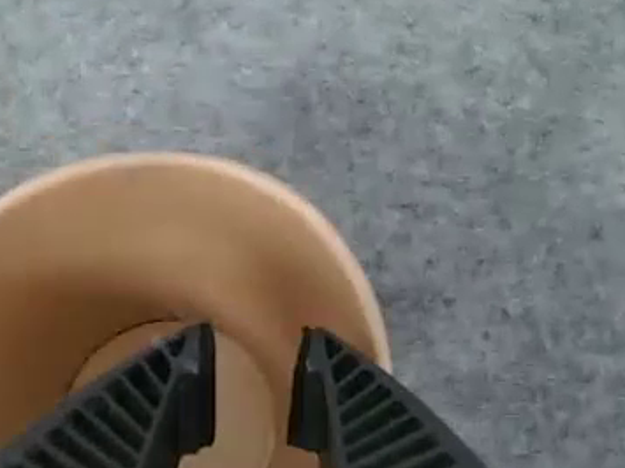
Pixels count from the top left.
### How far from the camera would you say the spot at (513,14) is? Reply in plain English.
It's about 9.4 inches away.

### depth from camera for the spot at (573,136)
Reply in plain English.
The spot at (573,136) sits about 8.9 inches away.

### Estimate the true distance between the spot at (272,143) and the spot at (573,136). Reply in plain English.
Approximately 3.3 inches.

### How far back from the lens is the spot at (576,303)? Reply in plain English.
I'd estimate 8.3 inches.

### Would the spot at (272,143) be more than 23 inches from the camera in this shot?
no

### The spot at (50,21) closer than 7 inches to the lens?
no

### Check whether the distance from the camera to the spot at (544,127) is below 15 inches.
yes

